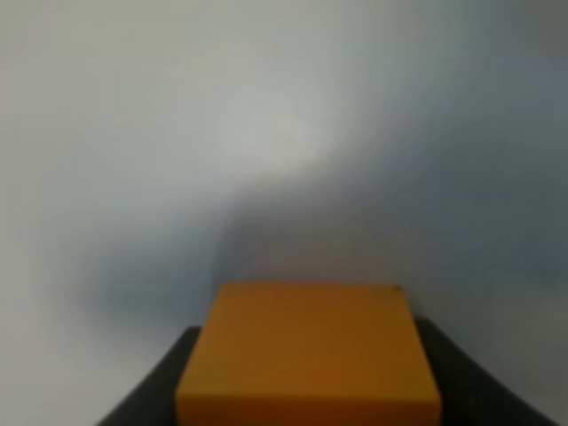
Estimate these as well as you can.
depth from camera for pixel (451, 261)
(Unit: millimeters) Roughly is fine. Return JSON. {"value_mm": 116}
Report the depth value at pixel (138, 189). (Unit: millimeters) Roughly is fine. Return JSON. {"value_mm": 119}
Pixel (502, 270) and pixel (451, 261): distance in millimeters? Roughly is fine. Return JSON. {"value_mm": 11}
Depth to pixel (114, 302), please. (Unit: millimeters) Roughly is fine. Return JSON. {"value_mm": 128}
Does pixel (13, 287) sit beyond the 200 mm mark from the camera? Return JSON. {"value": false}
